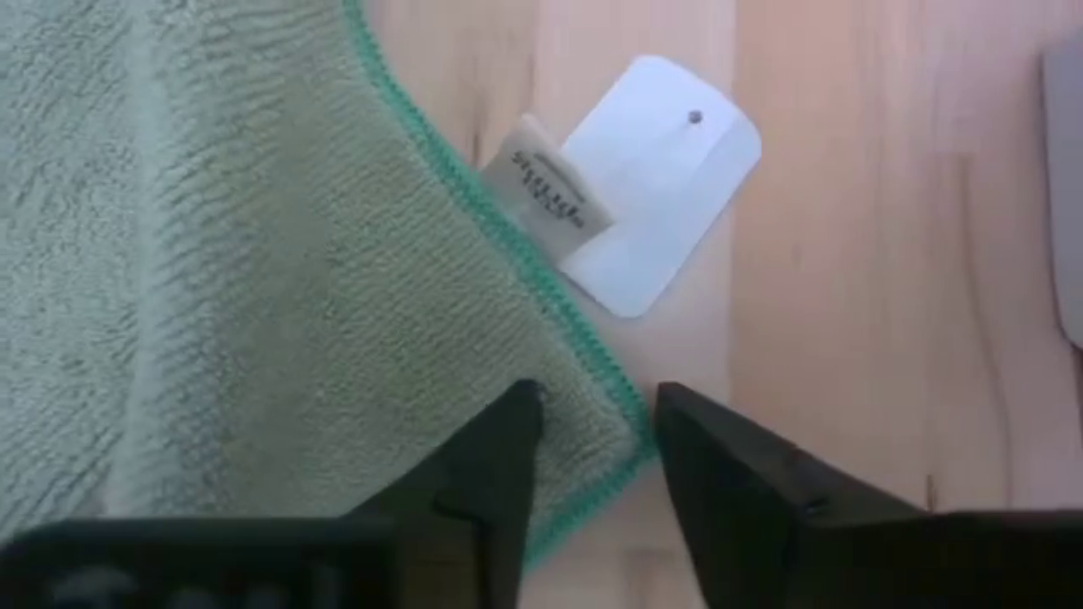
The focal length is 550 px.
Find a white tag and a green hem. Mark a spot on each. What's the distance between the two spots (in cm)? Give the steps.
White tag: pixel (547, 202), depth: about 10.3 cm
Green hem: pixel (593, 498), depth: about 10.3 cm
Offset across the image: about 5.6 cm
Depth offset = 10.3 - 10.3 = 0.0 cm
Total distance = sqrt(offset across the image^2 + depth offset^2) = sqrt(5.6^2 + 0.0^2) = 5.6 cm
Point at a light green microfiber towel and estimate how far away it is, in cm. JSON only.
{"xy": [280, 298], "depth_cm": 10.0}
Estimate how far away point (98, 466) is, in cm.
9.5
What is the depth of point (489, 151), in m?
0.10
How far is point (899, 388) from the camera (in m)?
0.10
